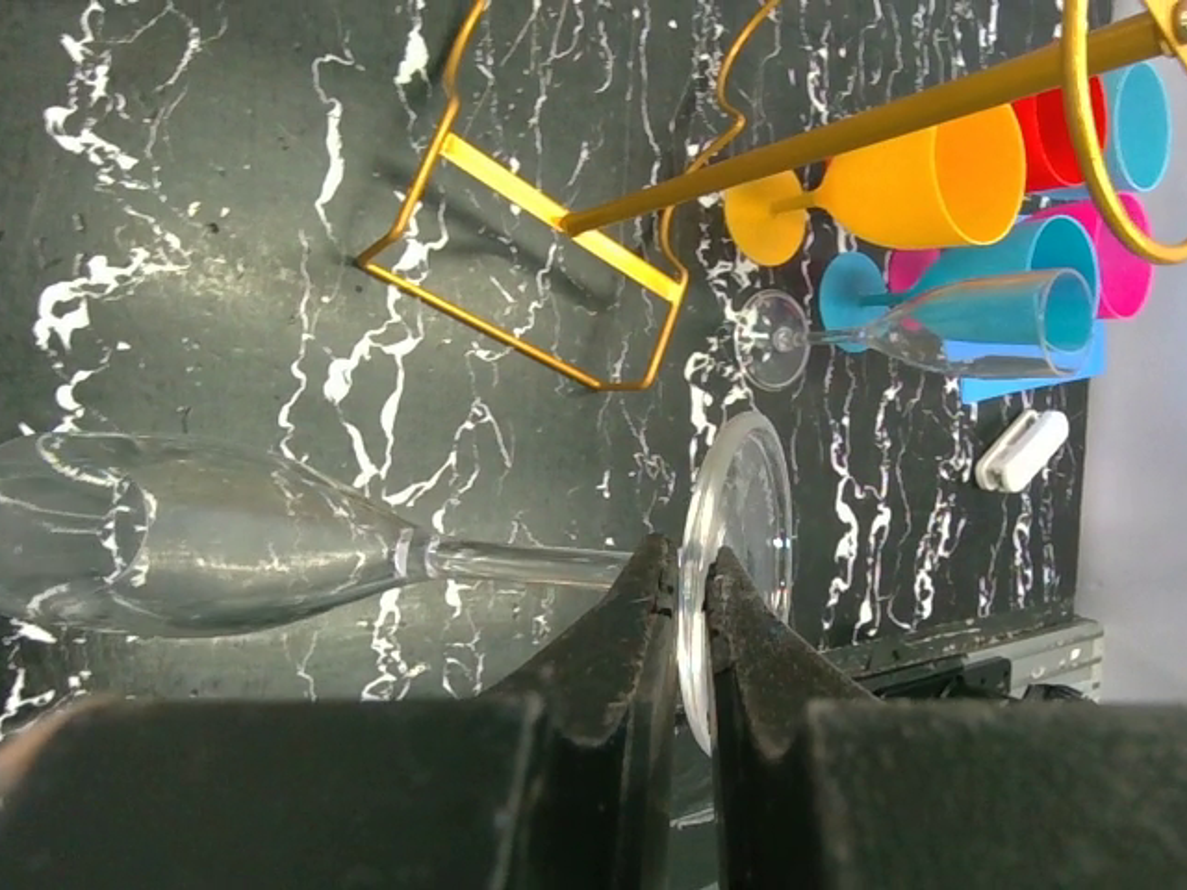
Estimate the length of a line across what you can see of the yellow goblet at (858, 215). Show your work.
True size ≈ 18.0 cm
Edges: (742, 251), (1024, 165)
Size in pixels = √((1024 - 742)² + (251 - 165)²) = 295 px
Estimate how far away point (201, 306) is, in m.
0.343
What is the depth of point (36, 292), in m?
0.309
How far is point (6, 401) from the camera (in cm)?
30.6
